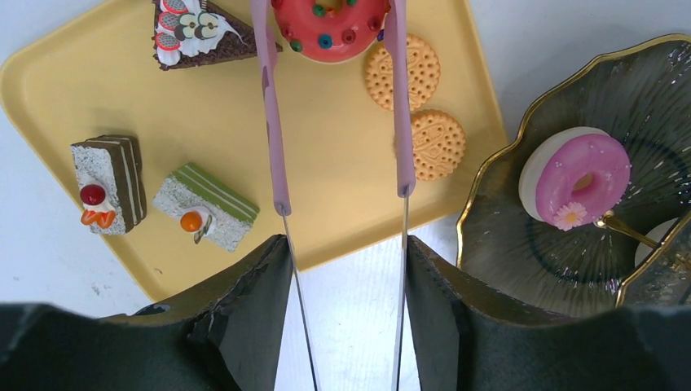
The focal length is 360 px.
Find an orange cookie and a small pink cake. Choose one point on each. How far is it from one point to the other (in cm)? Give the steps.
Orange cookie: pixel (437, 130), depth ≈ 24.1 cm
Small pink cake: pixel (577, 169), depth ≈ 21.7 cm
Offset across the image ≈ 8.6 cm
Depth offset = 24.1 - 21.7 = 2.4 cm
Straight-line distance = sqrt(offset across the image^2 + depth offset^2) = sqrt(8.6^2 + 2.4^2) = 8.9 cm
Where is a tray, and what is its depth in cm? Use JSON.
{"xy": [85, 85], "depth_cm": 24.3}
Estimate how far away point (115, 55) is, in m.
0.24
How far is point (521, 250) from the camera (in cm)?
27.6
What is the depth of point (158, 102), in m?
0.25
